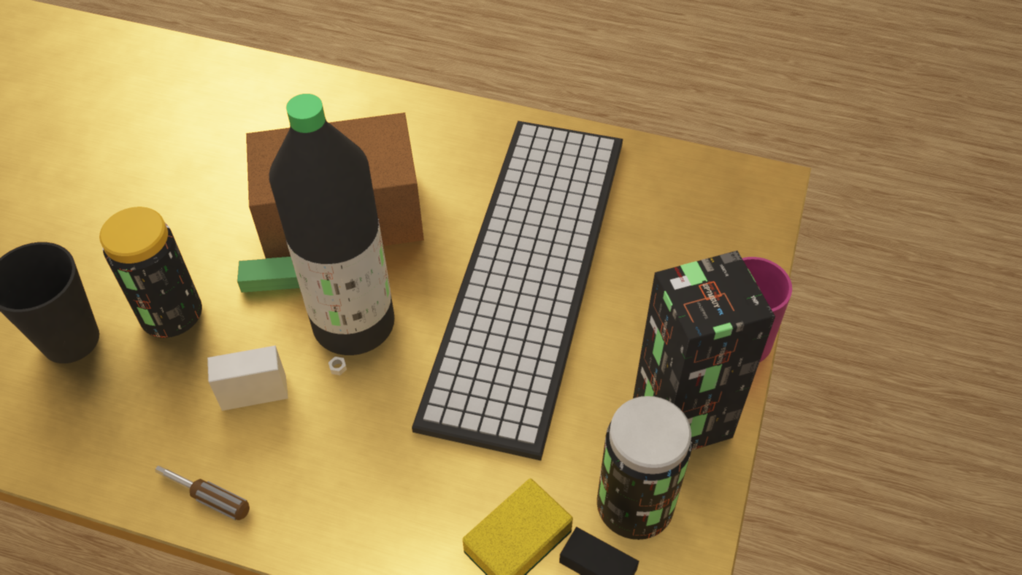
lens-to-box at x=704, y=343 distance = 0.843 m
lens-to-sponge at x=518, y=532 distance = 0.925 m
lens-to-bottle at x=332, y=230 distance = 0.913 m
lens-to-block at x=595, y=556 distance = 0.921 m
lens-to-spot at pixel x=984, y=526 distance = 1.780 m
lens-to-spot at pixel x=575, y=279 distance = 1.110 m
